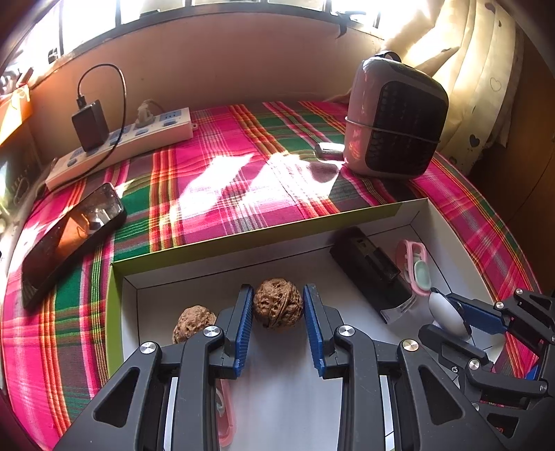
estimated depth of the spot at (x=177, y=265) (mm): 114
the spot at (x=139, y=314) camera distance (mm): 111
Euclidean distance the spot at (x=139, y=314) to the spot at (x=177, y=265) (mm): 46
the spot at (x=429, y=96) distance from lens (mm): 132
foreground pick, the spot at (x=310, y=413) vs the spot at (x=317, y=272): spot at (x=310, y=413)
